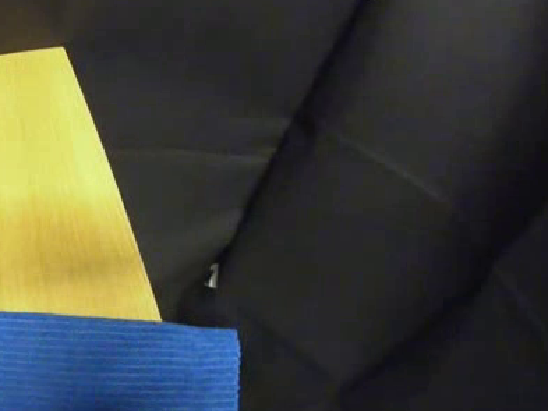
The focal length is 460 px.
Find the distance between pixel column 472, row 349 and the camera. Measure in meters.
0.410 m from the camera.
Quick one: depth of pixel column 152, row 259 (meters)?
Estimated at 0.627 m.
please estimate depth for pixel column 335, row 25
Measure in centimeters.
It's roughly 45.2 cm from the lens.
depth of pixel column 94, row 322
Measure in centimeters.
Pixel column 94, row 322 sits about 15.2 cm away.
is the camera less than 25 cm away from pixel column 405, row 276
no
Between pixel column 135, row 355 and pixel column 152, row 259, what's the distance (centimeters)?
49.5 cm or so.
